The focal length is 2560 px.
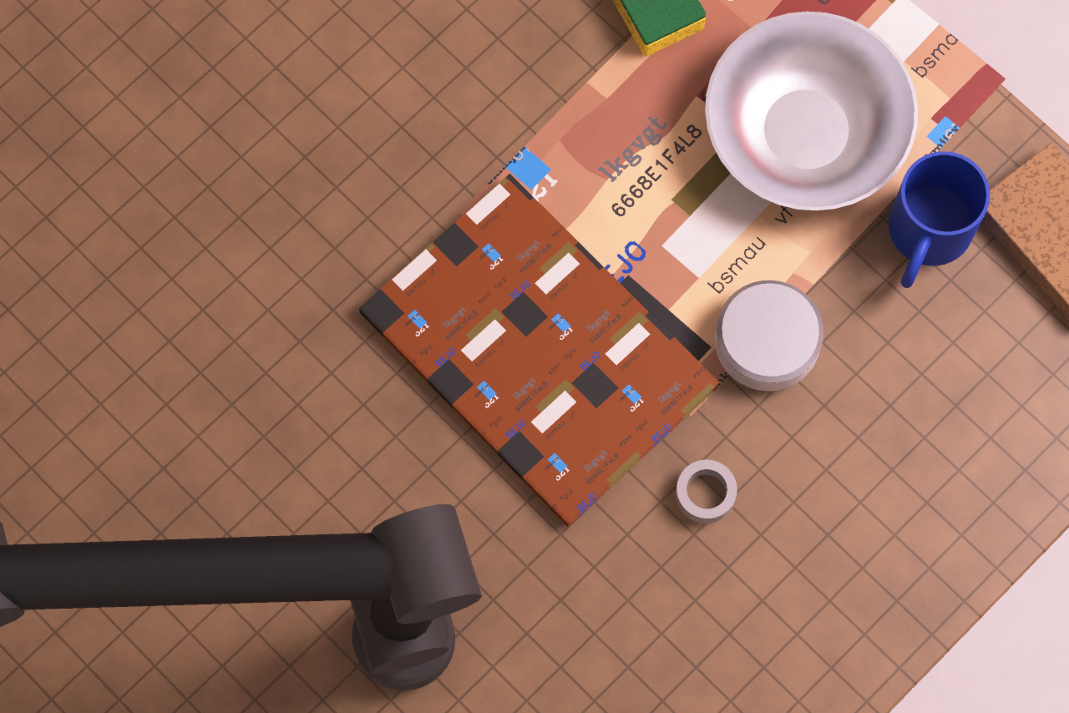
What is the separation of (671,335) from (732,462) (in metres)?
0.113

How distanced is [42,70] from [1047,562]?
4.279 ft

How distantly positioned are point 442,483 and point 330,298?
0.590 ft

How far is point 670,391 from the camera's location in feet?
6.686

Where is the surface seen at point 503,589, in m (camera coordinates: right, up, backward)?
(-0.025, -0.183, -2.011)

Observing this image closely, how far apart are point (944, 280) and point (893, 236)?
55 millimetres

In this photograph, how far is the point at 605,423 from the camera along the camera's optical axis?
2031 millimetres

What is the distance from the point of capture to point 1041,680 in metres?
2.816

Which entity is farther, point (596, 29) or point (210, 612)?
point (596, 29)

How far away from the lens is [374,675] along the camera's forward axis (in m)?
1.961

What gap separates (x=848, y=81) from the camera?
6.938 ft

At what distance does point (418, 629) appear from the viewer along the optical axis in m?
1.841

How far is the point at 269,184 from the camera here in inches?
82.84

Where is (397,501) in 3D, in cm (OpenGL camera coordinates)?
(-10.8, -11.5, -203.1)

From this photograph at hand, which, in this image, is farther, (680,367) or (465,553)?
(680,367)

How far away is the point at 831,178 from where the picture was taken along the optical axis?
2.096m
